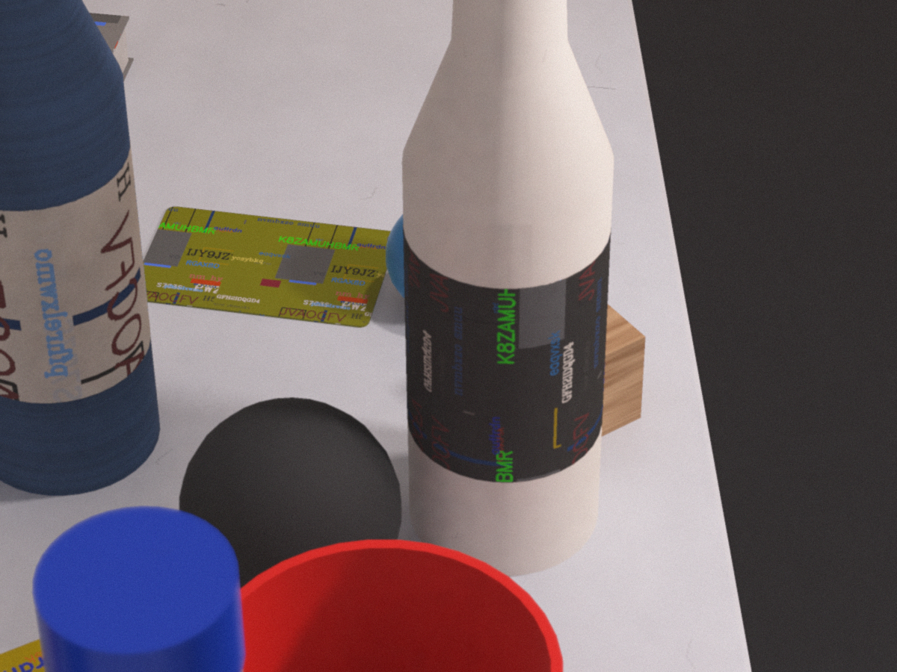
What is the distance between the ball seen at x=291, y=482 and the card seen at x=266, y=266, measured point to point? Answer in centimetres. Answer: 18.5
From where the camera stands, is the card seen at x=266, y=266 or the surface at x=893, y=461 closer? Answer: card seen at x=266, y=266
How far off is the ball seen at x=291, y=482 from whoever took this picture? Answer in centimetres. Answer: 73.6
Distance from camera to the surface at x=10, y=164: does it exceed 160 centimetres? Return a boolean. Answer: False
Where along the depth axis is the surface at x=563, y=355, counting from the camera? Answer in centimetres. Answer: 74.0
Compute the depth of the surface at x=127, y=448 in camera coordinates. Answer in centimetres. Answer: 82.1
Which object, the surface at x=599, y=319 or the surface at x=283, y=234, has more distance to the camera? Answer: surface at x=283, y=234
Please determine how far apart the surface at x=893, y=461 and the surface at x=127, y=448 are. Answer in centimetres. Answer: 117.9
